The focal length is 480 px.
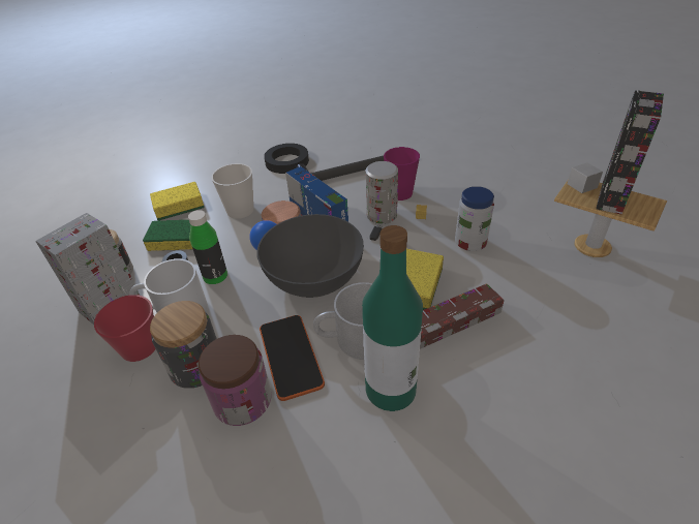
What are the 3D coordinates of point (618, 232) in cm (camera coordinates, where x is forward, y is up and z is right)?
(97.8, 6.1, 53.6)

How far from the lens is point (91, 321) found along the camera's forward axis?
2.773ft

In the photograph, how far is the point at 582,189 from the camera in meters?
0.883

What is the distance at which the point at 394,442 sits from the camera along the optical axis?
670 mm

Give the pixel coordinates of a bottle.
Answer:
(392, 328)

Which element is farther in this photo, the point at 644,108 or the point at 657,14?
the point at 657,14

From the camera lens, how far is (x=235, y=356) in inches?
25.78

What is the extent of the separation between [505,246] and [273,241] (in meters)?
0.456

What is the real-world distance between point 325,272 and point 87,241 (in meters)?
0.417

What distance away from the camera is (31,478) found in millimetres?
648

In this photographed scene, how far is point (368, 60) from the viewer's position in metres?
1.768

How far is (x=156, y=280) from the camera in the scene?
0.834 meters

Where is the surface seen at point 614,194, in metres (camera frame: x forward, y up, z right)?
(0.820, 0.114, 0.444)

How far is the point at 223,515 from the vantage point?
60.7cm

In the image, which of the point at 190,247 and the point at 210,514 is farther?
the point at 190,247

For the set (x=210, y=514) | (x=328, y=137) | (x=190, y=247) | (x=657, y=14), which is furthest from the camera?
(x=657, y=14)

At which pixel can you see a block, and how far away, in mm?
(584, 178), 870 mm

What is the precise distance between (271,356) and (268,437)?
0.442ft

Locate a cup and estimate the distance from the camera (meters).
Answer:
[404,170], 1.026 meters

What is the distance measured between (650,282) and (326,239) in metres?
0.590
